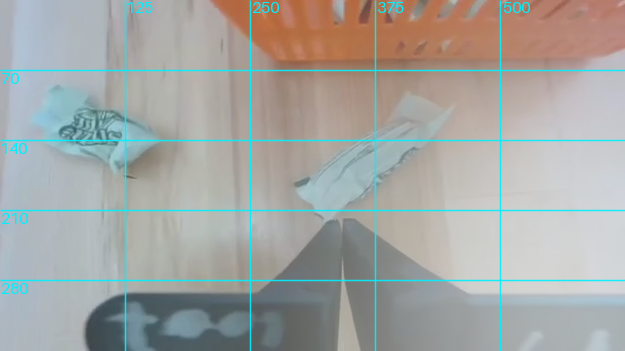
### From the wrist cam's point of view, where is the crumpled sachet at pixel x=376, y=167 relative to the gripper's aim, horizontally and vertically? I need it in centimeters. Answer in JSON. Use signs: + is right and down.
{"right_cm": 1.2, "down_cm": -2.0}

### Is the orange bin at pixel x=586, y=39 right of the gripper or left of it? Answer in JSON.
{"value": "right"}

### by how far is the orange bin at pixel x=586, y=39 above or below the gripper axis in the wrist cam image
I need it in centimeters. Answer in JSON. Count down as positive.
{"down_cm": -6.3}

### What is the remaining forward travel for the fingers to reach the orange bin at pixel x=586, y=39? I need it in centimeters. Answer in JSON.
{"value_cm": 1.0}

